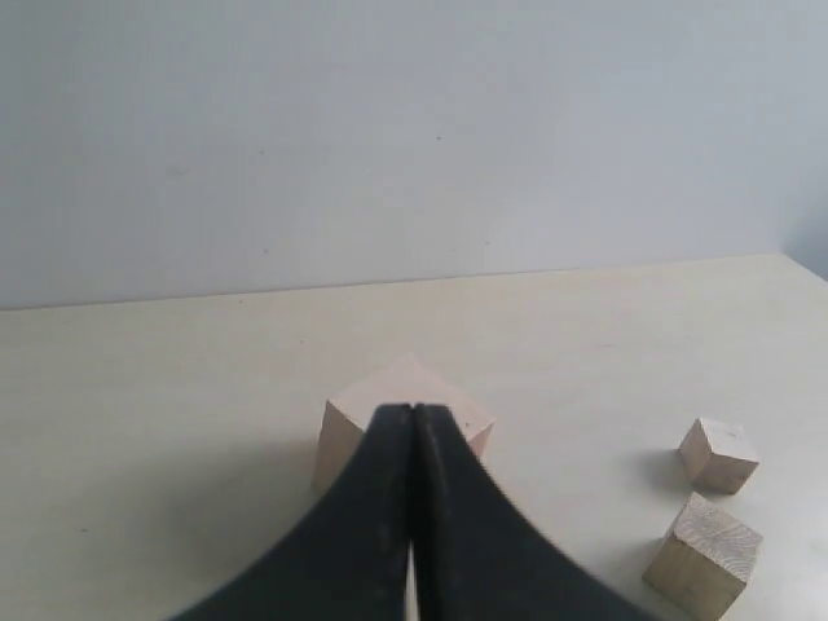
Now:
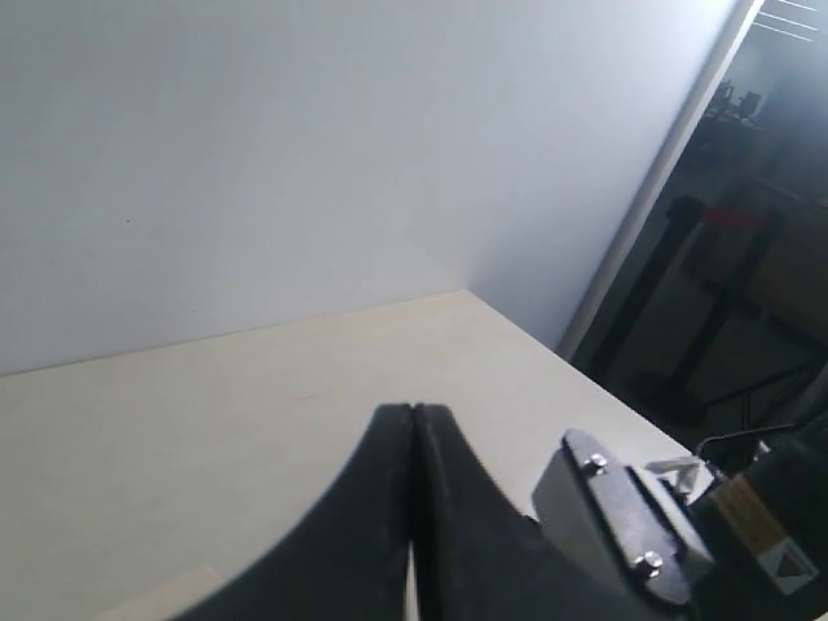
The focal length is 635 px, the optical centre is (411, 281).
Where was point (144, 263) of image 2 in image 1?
[447, 183]
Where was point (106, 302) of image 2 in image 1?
[409, 222]
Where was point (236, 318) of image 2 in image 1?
[524, 255]
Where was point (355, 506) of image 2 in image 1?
on the gripper
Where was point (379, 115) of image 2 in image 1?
[713, 21]
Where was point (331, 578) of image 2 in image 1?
on the gripper
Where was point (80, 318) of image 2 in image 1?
[386, 236]
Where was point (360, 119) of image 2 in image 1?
[689, 26]
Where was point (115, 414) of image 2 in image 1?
[415, 333]
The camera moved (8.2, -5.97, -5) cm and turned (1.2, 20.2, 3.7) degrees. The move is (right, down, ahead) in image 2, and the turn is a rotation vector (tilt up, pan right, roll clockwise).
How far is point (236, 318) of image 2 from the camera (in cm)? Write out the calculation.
Same point in image 1: (524, 255)
Lens distortion: small
With the camera's turn undone = (524, 255) rotated by (-1.2, -20.2, -3.7) degrees = (296, 268)
Disparity in x = 296 - 236 = 60 px
Pixels from centre = 296 - 411 = -115 px
Depth = (focal length * move right - pixels from centre * move ahead) / disparity = (635 * 8.2 - (-115) * (-5)) / 60 = (5207 - 575) / 60 = 4632 / 60 = 77.2 cm
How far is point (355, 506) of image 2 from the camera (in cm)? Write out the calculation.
Same point in image 1: it moves with the camera, so can't triangulate
Depth ~ 8.0 cm
